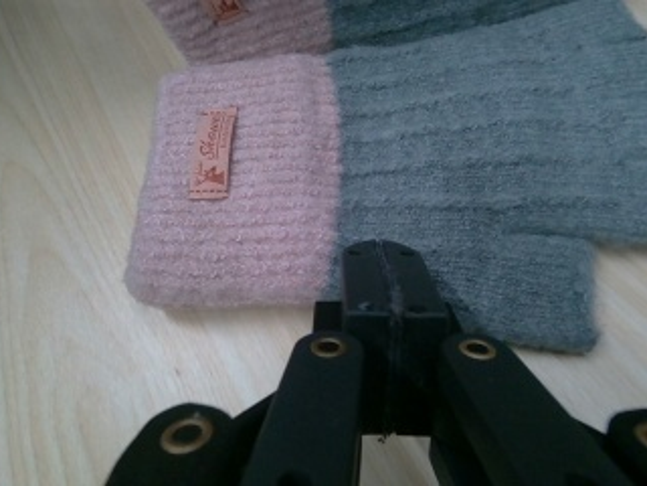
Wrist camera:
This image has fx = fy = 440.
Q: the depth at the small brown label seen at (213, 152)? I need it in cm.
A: Depth: 12.9 cm.
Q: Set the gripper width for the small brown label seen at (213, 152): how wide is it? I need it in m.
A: It measures about 0.011 m.
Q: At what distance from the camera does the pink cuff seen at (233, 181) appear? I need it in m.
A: The pink cuff seen at (233, 181) sits about 0.125 m away.
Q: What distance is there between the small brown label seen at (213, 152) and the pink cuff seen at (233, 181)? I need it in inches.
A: Straight line: 0.5 in.
